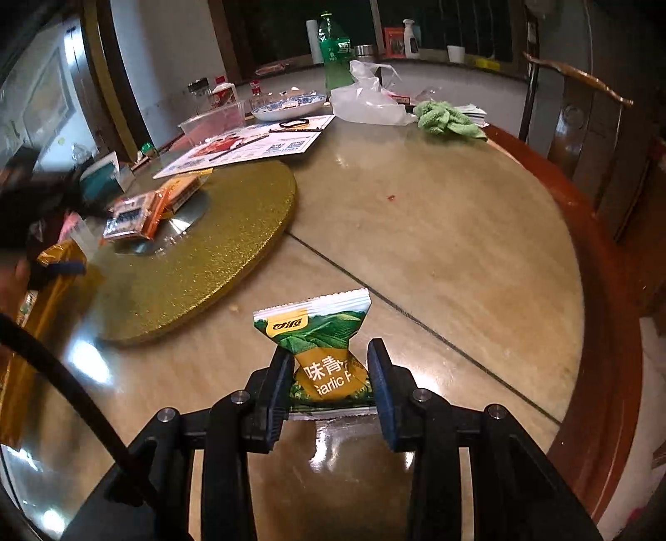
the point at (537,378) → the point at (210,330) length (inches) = 9.3
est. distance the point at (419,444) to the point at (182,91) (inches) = 79.0
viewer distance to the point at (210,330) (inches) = 7.1
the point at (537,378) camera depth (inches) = 4.6
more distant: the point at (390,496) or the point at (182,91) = point at (182,91)
